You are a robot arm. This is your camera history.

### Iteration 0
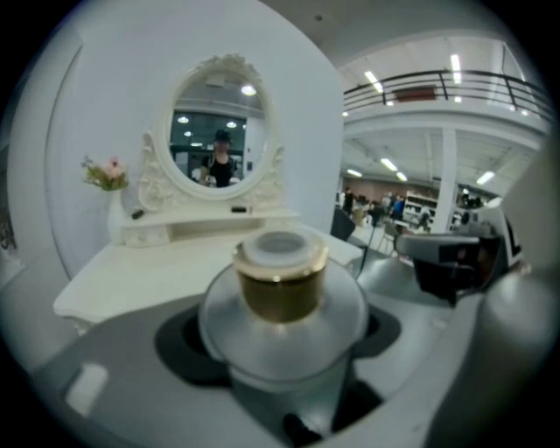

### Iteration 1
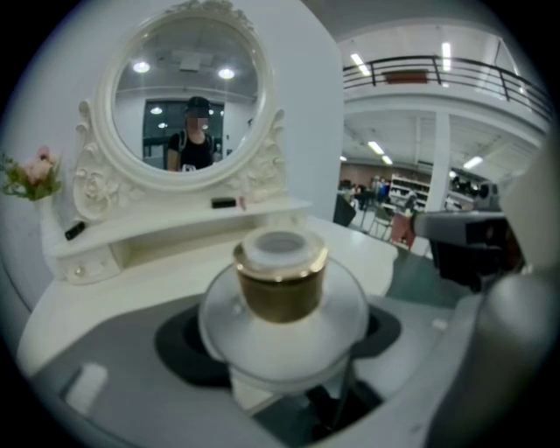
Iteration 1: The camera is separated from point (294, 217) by 41 cm.
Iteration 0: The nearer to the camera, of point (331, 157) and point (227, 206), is point (227, 206).
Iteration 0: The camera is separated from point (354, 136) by 276 cm.
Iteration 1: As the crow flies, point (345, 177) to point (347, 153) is 95 cm.
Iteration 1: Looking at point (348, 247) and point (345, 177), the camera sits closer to point (348, 247).
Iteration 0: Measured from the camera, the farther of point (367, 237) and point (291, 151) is point (367, 237).
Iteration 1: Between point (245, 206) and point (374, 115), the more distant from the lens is point (374, 115).
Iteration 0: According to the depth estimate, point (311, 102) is 66 cm from the camera.
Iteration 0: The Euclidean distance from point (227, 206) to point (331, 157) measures 81 cm.
